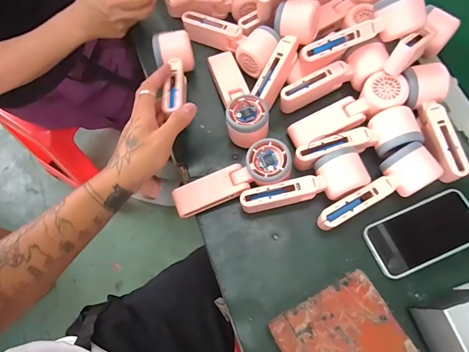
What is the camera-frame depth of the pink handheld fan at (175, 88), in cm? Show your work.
Edges: (166, 31), (178, 109)
Actual size across the view ≈ 11.5 cm
Size in the image = √((178 - 166)² + (109 - 31)²) = 79 px
Focal length ≈ 320 px
Distance from the camera = focal length × actual size / size in the image = 320 × 11.5 / 79 = 46.6 cm
